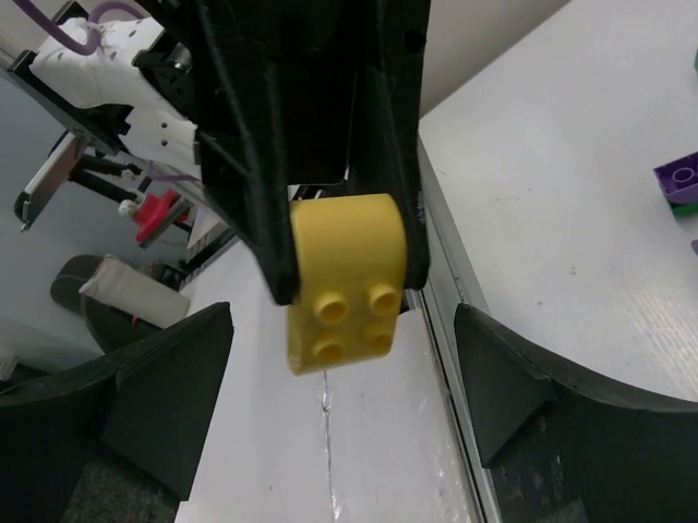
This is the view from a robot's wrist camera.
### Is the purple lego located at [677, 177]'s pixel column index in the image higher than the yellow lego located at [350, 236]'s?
Yes

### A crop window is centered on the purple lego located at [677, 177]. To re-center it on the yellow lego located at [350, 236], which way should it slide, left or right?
Left

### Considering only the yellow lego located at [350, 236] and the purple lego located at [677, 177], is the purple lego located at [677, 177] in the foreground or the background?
The background

